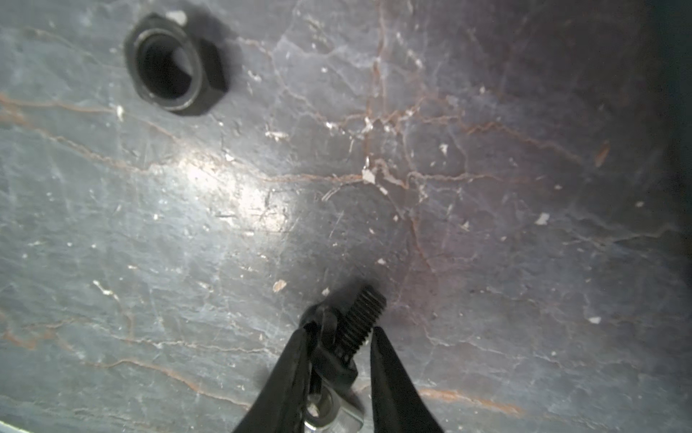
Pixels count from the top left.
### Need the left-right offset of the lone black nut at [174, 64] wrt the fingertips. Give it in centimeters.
left by 4.9

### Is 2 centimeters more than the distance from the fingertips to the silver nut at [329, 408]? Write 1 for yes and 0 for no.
0

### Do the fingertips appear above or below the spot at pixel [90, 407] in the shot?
above

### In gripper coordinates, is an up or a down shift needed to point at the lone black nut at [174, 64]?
up

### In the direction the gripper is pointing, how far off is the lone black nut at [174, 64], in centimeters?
1.7

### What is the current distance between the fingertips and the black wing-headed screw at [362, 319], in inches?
0.5

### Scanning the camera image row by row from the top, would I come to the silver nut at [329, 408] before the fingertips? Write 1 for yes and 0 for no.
0

